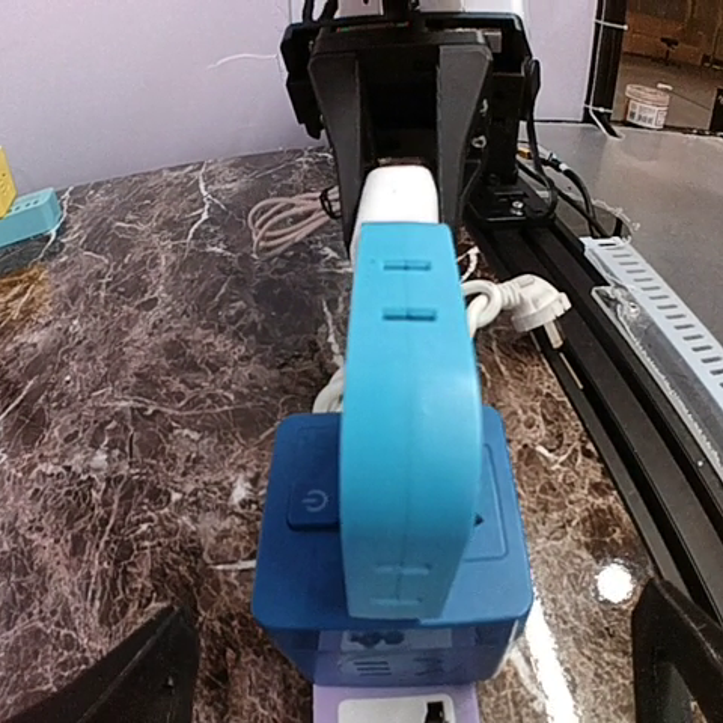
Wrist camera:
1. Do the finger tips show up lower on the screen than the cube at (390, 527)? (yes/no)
yes
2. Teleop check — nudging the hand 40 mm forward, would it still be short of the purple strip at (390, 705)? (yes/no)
no
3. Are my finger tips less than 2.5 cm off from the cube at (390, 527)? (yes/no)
no
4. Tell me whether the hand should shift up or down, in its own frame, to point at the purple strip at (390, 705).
down
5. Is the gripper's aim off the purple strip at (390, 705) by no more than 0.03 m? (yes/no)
no
